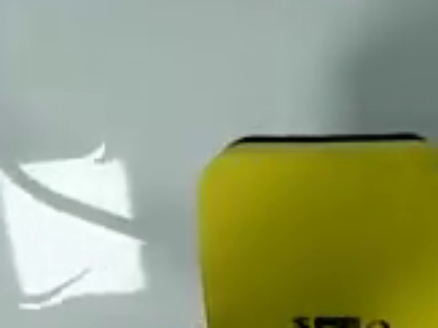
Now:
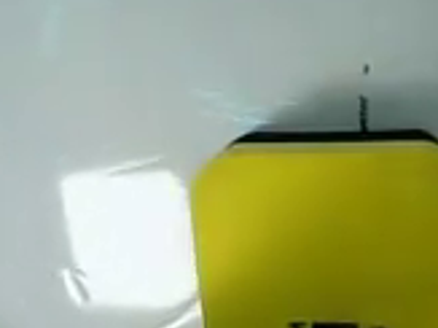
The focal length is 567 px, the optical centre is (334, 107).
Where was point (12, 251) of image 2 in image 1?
hidden
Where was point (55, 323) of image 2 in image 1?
hidden
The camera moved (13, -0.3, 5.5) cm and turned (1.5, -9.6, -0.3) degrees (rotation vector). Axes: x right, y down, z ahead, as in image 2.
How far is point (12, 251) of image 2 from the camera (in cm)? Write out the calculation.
Same point in image 1: hidden, so can't triangulate
Depth by eye ≈ 13.3 cm
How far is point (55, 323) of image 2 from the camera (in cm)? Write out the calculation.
Same point in image 1: hidden, so can't triangulate
Depth by eye ≈ 13.3 cm
